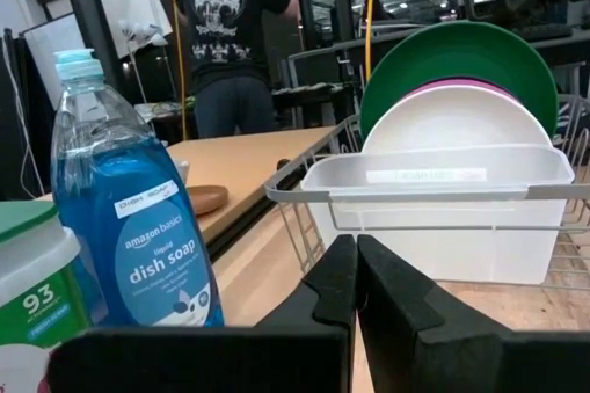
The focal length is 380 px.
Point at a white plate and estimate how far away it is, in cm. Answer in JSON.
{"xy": [452, 116], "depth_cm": 37.9}
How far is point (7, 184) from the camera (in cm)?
318.0
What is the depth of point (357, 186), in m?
0.348
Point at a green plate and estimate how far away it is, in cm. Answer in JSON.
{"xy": [463, 49], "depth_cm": 49.5}
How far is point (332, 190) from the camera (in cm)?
29.5
